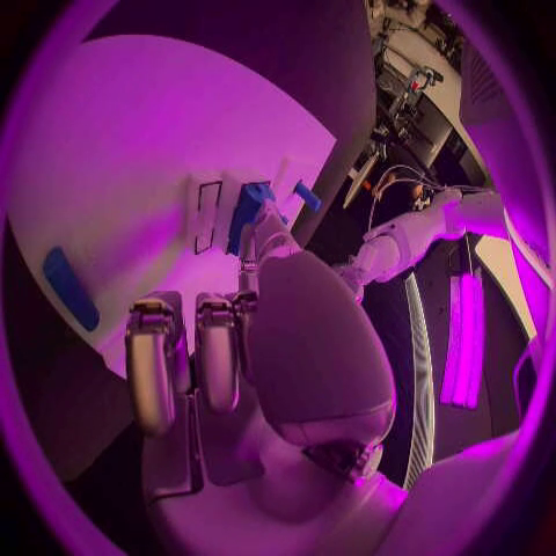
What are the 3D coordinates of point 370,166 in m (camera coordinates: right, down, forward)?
(0.928, -0.860, 1.188)

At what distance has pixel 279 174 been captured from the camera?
17.9 cm

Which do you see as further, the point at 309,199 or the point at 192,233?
the point at 309,199

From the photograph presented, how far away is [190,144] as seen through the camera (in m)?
0.077

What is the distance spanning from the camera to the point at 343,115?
20.8 cm

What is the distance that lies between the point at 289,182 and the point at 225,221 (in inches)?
4.72

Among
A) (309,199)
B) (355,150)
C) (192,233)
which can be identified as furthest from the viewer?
(355,150)

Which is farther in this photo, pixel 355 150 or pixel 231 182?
pixel 355 150

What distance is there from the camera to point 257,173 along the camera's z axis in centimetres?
14.4

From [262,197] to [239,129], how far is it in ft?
0.164

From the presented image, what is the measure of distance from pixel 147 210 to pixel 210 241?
0.064 meters

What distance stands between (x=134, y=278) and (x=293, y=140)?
198 millimetres

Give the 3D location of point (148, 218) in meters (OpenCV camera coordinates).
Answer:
(-0.084, -0.032, 0.082)

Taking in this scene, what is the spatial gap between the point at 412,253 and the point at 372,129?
1.389 feet

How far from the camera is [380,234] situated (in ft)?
1.176

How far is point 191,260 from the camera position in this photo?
146 millimetres

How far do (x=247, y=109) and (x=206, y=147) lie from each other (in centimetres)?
4.0

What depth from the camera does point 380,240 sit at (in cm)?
33.3

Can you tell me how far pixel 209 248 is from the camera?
142 millimetres

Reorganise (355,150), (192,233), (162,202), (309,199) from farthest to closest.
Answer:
(355,150) > (309,199) > (192,233) > (162,202)

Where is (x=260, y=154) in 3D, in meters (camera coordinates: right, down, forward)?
(-0.013, -0.096, 0.134)

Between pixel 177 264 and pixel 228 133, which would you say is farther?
pixel 177 264

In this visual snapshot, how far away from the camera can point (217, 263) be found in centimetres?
19.1
